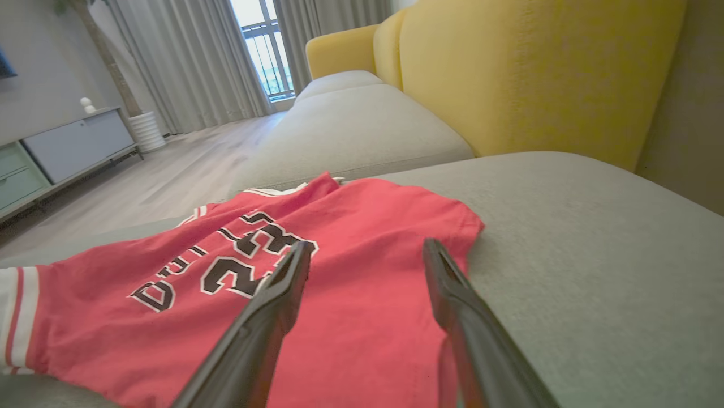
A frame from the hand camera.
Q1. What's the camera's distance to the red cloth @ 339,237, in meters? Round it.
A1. The depth of the red cloth @ 339,237 is 0.27 meters.

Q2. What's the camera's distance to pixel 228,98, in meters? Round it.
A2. The depth of pixel 228,98 is 3.37 meters.

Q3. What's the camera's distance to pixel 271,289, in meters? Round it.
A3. The depth of pixel 271,289 is 0.08 meters.

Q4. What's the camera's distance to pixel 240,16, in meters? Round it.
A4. The depth of pixel 240,16 is 3.07 meters.

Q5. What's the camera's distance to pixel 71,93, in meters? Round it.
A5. The depth of pixel 71,93 is 2.30 meters.

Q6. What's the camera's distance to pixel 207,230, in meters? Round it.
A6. The depth of pixel 207,230 is 0.32 meters.

